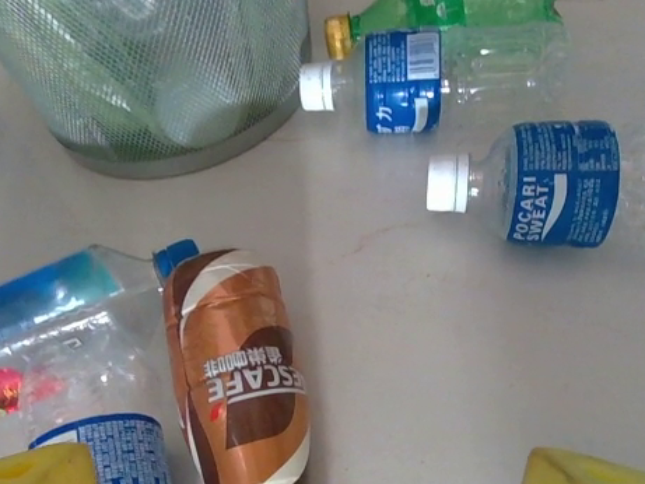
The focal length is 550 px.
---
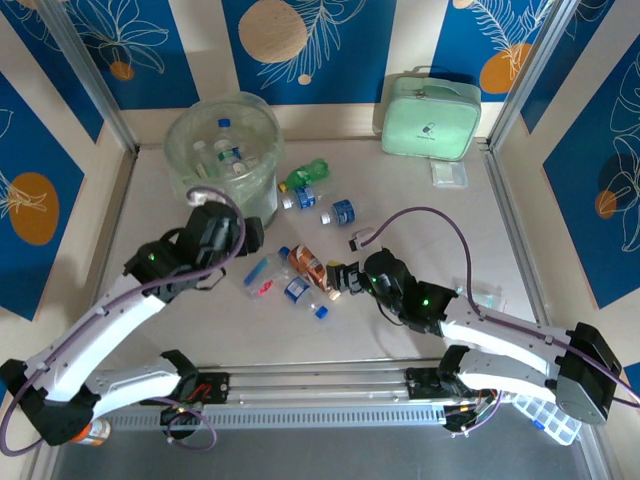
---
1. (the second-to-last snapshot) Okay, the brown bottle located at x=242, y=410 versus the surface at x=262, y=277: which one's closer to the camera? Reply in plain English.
The brown bottle located at x=242, y=410 is nearer the lens.
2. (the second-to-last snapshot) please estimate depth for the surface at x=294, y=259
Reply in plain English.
About 32.5 cm.
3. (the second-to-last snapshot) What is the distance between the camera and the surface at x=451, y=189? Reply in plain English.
29.1 cm or so.
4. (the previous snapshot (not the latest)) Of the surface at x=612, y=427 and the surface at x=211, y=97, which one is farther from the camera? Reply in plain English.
The surface at x=211, y=97 is farther.
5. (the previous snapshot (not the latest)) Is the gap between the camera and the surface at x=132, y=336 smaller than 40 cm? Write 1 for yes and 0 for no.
1
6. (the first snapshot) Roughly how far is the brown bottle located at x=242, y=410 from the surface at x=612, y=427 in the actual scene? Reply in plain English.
Roughly 16.5 cm.
